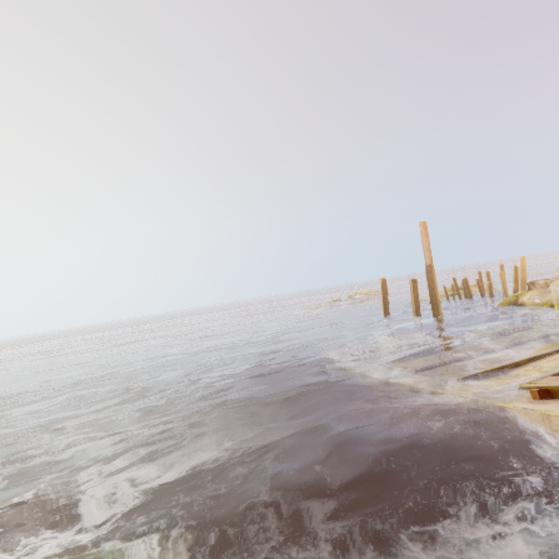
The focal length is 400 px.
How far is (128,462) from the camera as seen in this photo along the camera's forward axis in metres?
10.1

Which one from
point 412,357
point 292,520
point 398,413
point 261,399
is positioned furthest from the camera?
point 261,399

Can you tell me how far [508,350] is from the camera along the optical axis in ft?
32.9

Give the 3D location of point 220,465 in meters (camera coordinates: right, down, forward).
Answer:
(-1.17, 3.93, 8.79)

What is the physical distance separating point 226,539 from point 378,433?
358 cm

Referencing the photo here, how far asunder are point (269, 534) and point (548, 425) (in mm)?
4128

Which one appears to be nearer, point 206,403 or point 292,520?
point 292,520

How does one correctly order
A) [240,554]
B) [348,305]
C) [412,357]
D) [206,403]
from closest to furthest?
[240,554]
[412,357]
[206,403]
[348,305]

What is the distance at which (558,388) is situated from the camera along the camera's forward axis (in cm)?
547

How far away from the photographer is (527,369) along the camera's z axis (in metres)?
7.83

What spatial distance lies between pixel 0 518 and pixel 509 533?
9049 mm

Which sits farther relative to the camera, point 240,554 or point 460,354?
point 460,354

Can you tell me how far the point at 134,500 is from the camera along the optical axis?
292 inches

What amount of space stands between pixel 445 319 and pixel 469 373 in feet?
58.1

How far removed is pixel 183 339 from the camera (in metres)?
46.3

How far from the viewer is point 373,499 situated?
19.0ft

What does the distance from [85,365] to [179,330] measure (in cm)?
3069

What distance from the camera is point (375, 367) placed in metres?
11.6

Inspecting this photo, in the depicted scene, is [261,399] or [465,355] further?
[261,399]

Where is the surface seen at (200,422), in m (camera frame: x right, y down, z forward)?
(-2.24, 4.22, 12.38)

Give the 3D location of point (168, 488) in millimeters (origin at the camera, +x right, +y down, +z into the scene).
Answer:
(-2005, 3883, 7887)

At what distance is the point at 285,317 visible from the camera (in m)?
55.6

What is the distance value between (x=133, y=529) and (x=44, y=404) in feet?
54.5
